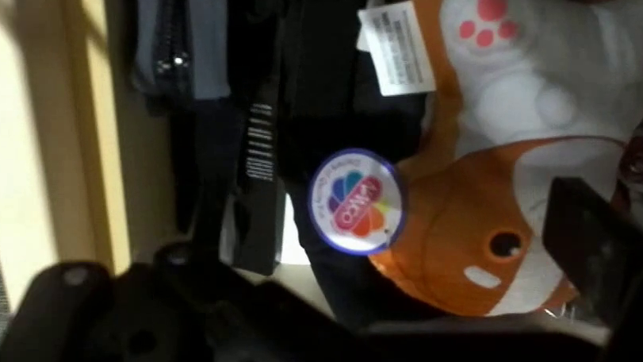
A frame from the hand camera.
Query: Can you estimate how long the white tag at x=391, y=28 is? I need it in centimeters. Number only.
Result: 3.2
